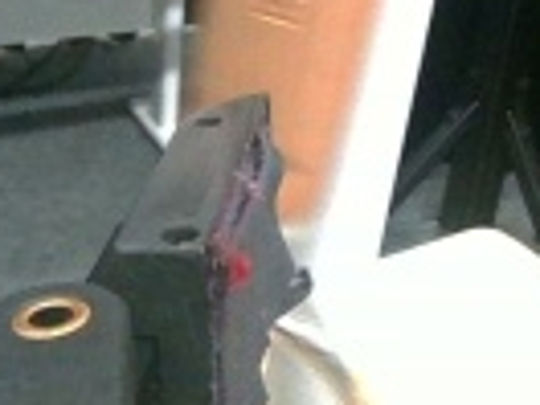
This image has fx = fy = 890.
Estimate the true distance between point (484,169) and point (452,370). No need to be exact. 59 centimeters
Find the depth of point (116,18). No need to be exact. 169 centimeters
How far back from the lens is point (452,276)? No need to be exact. 63 centimeters
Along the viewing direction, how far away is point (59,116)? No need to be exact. 191 centimeters
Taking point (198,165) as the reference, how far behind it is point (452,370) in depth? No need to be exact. 46 centimeters
